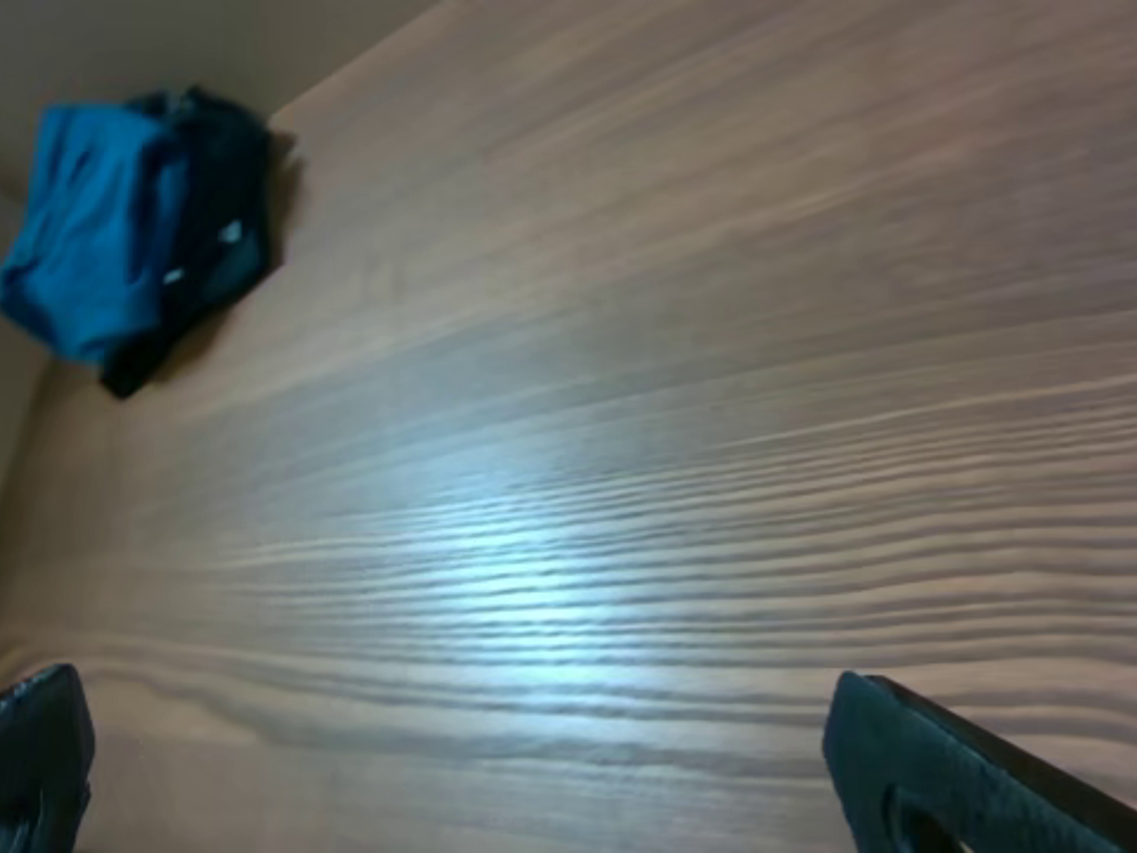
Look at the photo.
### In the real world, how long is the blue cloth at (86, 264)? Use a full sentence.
Tip to tip, the blue cloth at (86, 264) measures about 9.8 inches.

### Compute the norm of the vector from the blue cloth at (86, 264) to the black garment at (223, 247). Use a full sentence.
The distance of the blue cloth at (86, 264) from the black garment at (223, 247) is about 5.1 inches.

